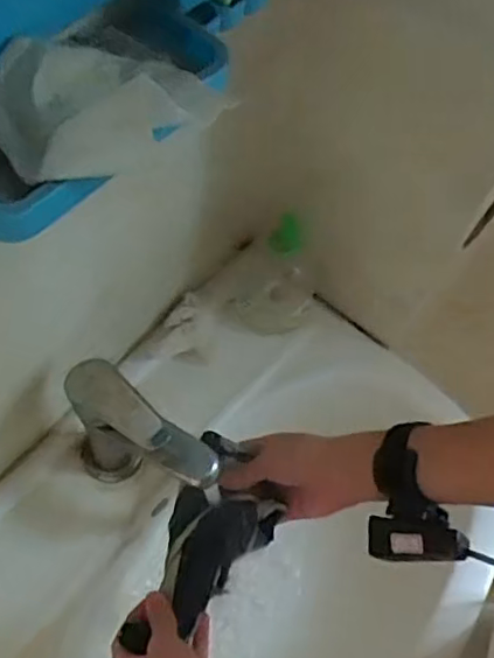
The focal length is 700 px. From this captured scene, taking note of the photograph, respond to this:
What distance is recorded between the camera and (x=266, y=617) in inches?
30.96

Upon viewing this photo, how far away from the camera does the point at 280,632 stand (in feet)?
2.575

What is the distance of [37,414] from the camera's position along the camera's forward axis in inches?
26.67

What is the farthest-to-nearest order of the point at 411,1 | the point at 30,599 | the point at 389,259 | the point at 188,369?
the point at 389,259 > the point at 188,369 > the point at 30,599 > the point at 411,1

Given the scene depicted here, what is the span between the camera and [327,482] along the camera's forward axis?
23.52 inches

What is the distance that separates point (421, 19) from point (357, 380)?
0.383 m

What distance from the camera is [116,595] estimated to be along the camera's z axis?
758 mm

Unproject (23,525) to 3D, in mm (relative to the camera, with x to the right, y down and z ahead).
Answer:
(-203, 178, 639)

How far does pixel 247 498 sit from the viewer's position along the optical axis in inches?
25.06

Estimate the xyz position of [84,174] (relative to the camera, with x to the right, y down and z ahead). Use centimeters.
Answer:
(-7.1, -6.7, 29.9)

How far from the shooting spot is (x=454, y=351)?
3.281 feet

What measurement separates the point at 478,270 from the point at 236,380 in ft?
1.176

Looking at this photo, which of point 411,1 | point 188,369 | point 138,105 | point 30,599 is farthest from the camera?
point 188,369

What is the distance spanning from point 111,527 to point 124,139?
45.9 centimetres

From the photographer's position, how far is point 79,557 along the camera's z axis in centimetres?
65.4

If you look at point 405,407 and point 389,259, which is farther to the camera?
point 389,259

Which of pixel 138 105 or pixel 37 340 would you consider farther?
pixel 37 340

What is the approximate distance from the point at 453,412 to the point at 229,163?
1.192 feet

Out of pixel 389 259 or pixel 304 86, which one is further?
pixel 389 259

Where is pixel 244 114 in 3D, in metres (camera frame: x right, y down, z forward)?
(-0.002, -0.209, 0.671)

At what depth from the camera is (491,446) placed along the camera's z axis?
1.577 feet

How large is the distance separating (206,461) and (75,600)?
19.9 cm

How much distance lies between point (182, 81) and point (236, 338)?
0.446m
